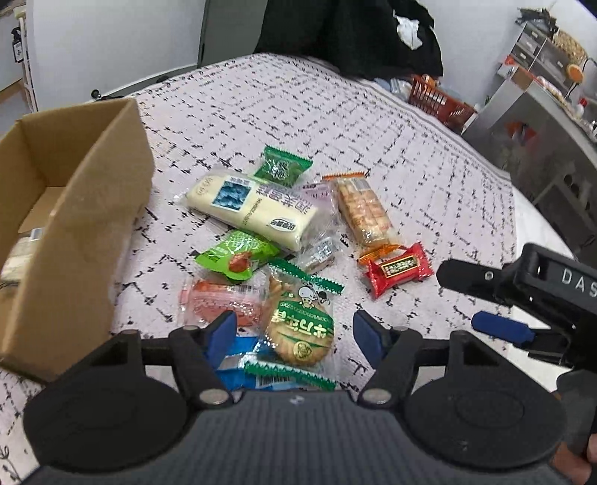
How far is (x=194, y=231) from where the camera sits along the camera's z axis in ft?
0.752

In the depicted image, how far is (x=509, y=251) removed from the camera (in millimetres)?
307

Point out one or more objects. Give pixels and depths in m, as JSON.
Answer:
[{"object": "blue packet", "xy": [239, 364], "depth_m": 0.149}, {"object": "cardboard box", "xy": [93, 209], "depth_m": 0.131}, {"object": "pink sausage pack", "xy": [220, 302], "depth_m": 0.177}, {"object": "round green-labelled biscuit pack", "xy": [300, 327], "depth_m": 0.165}]

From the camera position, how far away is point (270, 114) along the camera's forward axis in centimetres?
35.4

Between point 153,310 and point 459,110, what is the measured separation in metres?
0.663

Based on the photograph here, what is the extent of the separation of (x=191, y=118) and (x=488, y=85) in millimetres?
915

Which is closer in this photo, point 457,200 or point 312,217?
point 312,217

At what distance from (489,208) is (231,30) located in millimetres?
1396

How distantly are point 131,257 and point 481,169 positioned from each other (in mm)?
553

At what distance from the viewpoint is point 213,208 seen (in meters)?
0.225

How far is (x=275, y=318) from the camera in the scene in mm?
160

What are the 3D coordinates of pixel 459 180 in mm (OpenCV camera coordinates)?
(258, -109, 372)

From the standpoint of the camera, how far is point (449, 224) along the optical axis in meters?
0.298

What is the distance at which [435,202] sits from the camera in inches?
12.50

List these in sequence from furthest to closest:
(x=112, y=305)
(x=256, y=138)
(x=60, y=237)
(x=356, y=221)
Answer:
(x=256, y=138), (x=356, y=221), (x=112, y=305), (x=60, y=237)

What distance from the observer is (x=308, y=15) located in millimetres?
414

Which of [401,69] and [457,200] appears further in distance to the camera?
[401,69]

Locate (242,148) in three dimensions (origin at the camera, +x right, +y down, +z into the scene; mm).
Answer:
(-61, -117, 301)
